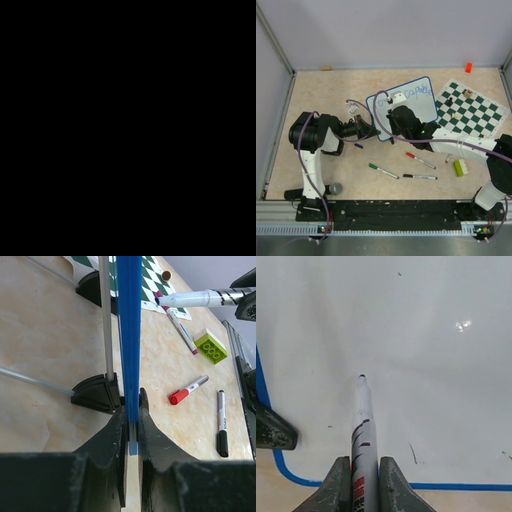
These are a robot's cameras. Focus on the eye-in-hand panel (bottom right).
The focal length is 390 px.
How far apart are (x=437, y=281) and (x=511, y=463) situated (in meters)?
0.124

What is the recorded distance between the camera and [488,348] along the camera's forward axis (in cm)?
19.3

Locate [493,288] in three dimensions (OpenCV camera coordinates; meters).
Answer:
(0.049, -0.042, 0.176)

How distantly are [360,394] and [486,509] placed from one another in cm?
15.0

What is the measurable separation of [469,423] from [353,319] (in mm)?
89

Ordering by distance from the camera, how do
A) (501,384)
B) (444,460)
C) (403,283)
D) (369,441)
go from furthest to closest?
(444,460) > (501,384) > (403,283) > (369,441)

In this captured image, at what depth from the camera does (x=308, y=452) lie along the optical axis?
238 mm

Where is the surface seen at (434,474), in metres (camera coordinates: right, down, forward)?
(0.032, 0.058, 0.243)

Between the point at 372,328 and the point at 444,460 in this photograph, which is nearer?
the point at 372,328

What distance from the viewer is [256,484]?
0.275 metres

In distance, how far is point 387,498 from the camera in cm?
9.7

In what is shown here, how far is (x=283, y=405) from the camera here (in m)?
0.218

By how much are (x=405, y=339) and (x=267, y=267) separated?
71 mm

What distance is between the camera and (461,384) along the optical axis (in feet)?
0.674

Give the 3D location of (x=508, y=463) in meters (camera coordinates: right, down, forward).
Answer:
(0.077, 0.049, 0.235)

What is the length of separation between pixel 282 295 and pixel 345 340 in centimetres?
3.6

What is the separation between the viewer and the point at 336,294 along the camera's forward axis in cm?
18.1

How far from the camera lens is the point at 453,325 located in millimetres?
187

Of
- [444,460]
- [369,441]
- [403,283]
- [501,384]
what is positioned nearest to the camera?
[369,441]

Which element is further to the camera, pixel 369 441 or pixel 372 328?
pixel 372 328

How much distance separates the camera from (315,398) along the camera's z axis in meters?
0.214

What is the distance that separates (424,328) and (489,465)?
10.1 cm

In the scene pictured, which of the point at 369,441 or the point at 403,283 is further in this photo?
the point at 403,283
